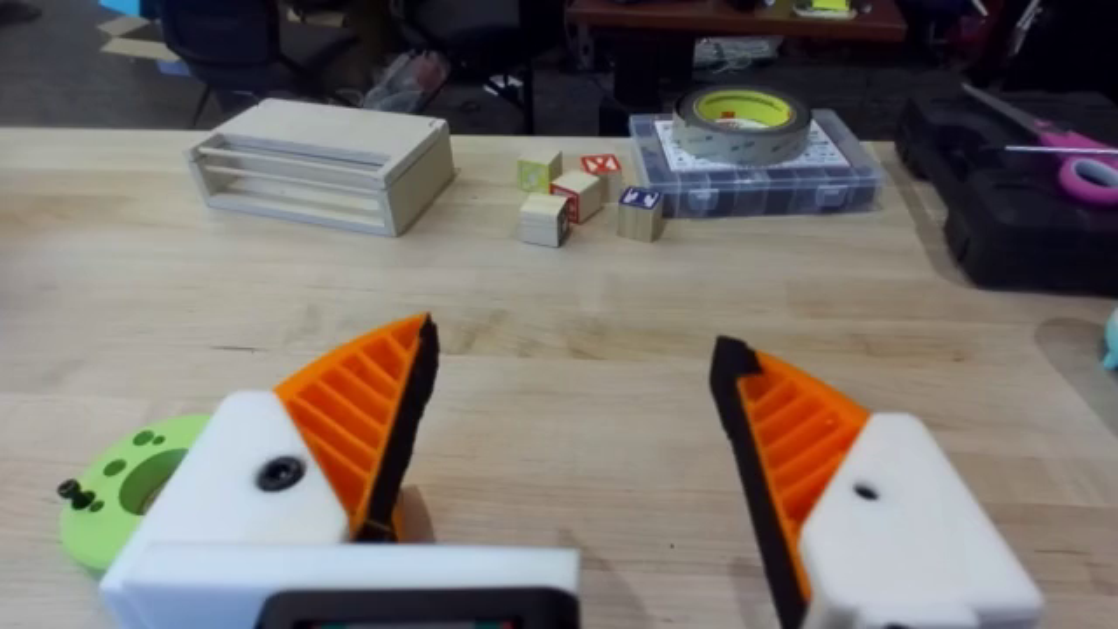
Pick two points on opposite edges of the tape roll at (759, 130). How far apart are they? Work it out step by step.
Actual size ≈ 10.8 cm
Edge pixels: (673, 125), (809, 125)
Apparent size = 809 - 673 = 136 px
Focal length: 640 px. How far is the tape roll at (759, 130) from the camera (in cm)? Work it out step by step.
Depth = focal length · actual size / apparent size = 640 · 10.8 / 136 = 50.8 cm
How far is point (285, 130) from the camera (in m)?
0.537
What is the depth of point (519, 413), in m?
0.366
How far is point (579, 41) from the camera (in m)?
3.083
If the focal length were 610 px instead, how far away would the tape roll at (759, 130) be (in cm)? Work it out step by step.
Depth = focal length · actual size / apparent size = 610 · 10.8 / 136 = 48.4 cm
